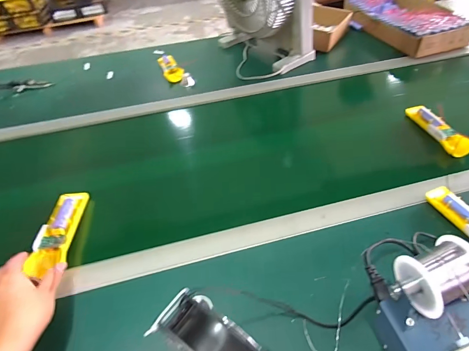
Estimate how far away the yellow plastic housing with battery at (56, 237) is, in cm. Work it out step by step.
Endpoints: (75, 193), (36, 283)
True span ≈ 16.6 cm
Span in the image = √((75 − 36)² + (283 − 193)²) = 98 px
Focal length ≈ 290 px
Distance = focal length × true span ÷ span in the image = 290 × 16.6 ÷ 98 = 49.1 cm
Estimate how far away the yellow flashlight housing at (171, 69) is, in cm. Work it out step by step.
Endpoints: (159, 57), (181, 82)
True span ≈ 10.4 cm
Span in the image = √((181 − 159)² + (82 − 57)²) = 33 px
Distance = focal length × true span ÷ span in the image = 290 × 10.4 ÷ 33 = 91.4 cm
